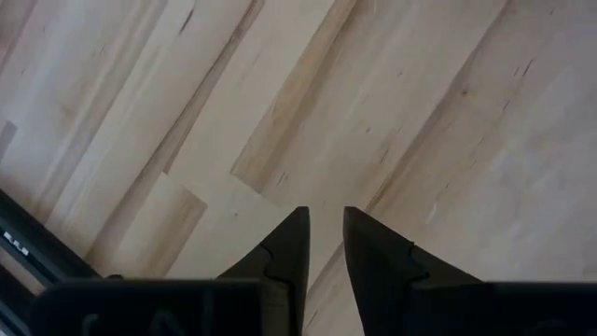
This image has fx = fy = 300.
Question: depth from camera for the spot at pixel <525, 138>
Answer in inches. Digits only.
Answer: 7.3

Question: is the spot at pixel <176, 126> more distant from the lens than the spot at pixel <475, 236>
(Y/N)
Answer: Y

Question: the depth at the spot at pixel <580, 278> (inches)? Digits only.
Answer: 7.1

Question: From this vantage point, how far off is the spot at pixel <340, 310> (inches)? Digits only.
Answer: 8.2

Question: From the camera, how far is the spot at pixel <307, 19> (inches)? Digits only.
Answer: 8.2

